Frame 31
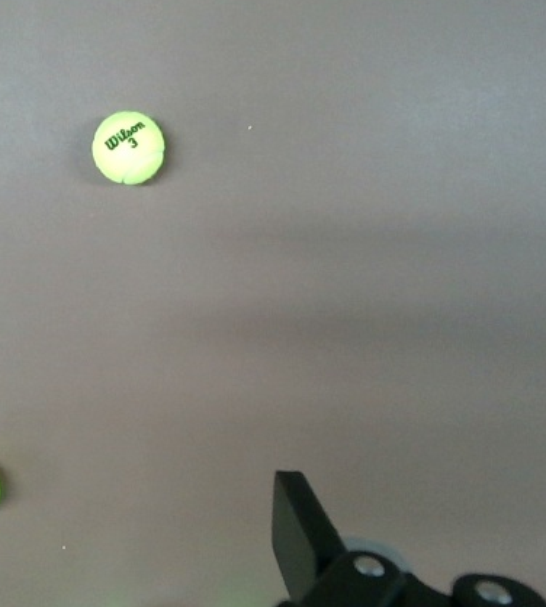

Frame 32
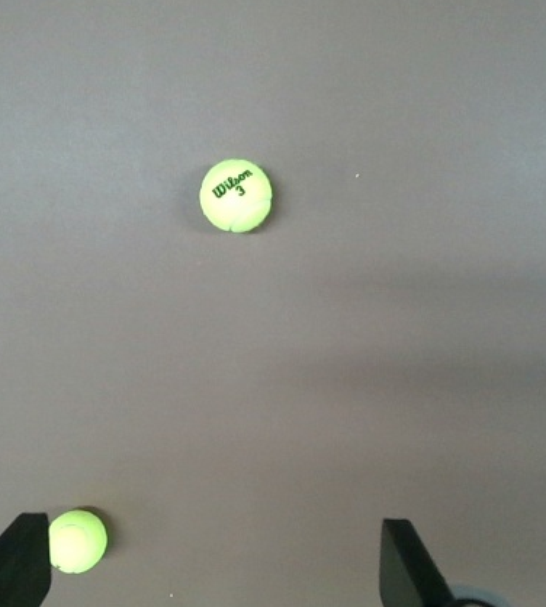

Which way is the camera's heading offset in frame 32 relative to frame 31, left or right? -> left
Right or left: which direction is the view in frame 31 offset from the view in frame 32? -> right
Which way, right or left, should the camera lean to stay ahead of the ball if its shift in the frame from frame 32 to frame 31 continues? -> left
